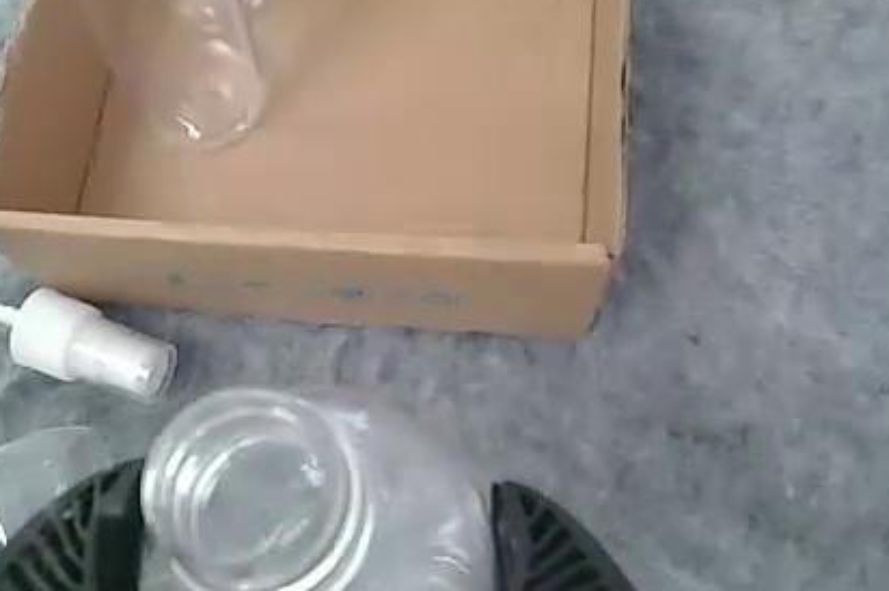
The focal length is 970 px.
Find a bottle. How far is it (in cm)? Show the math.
Location: (316, 574)
Edge pixels: (143, 579), (490, 579)
Size in the image = 490 - 143 = 347 px
Actual size ≈ 4.4 cm
Distance = focal length × actual size / size in the image = 970 × 4.4 / 347 = 12.3 cm
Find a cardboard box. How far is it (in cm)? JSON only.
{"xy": [432, 171], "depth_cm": 29.3}
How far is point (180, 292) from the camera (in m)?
0.273
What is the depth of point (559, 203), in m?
0.282
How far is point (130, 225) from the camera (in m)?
0.244
